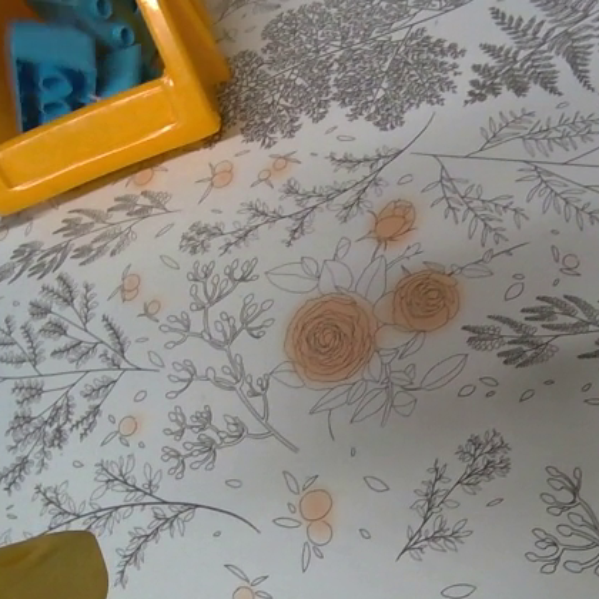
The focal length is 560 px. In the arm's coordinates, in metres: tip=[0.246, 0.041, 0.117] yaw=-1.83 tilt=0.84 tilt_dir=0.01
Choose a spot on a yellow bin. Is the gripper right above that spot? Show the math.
Yellow bin: pixel (16, 170)
Where the gripper would land: (467, 552)
Gap right in the image ≈ -0.186 m
Gap up in the image ≈ 0.165 m
Image right, in the arm's axes = (cos(yaw), sin(yaw)) = (cos(-1.83), sin(-1.83)) = (-0.256, -0.967)
Image up, in the arm's axes = (-sin(yaw), cos(yaw)) = (0.967, -0.256)
Move = gap right · image right + gap up · image up = -0.186 · (-0.256, -0.967) + 0.165 · (0.967, -0.256) = (0.207, 0.138) m
Goal = tip + move = (0.246, 0.041) + (0.207, 0.138) = (0.453, 0.179) m
Length of the move = √(0.207² + 0.138²) = 0.249 m
Lined up (within 0.02 m)? 0.249 ≥ 0.02, so no
